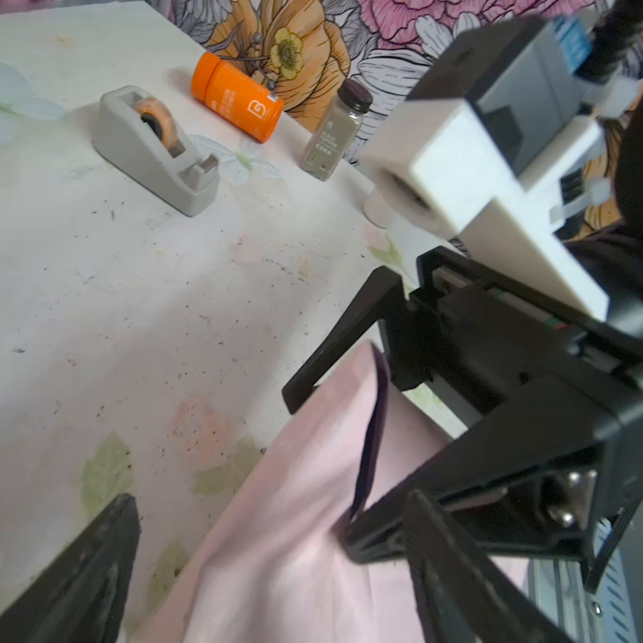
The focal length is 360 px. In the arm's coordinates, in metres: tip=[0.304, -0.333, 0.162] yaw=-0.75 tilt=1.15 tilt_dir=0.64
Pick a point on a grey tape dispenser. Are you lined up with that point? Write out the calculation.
Grey tape dispenser: at (156, 148)
Going straight down, the gripper lands at: (169, 566)
Error right in the image ~ -0.066 m
Error up in the image ~ 0.291 m
Image right, in the arm's axes = (cos(yaw), sin(yaw)) = (cos(-0.75), sin(-0.75)) = (0.732, -0.682)
Image up, in the arm's axes = (-sin(yaw), cos(yaw)) = (0.682, 0.732)
Move = error right * image right + error up * image up = -0.066 * (0.732, -0.682) + 0.291 * (0.682, 0.732) = (0.150, 0.258) m
Goal = tip + move = (0.304, -0.333) + (0.150, 0.258) = (0.454, -0.075) m
Distance to move = sqrt(0.150**2 + 0.258**2) = 0.298 m
Lined up (within 0.02 m)? 0.298 >= 0.02, so no
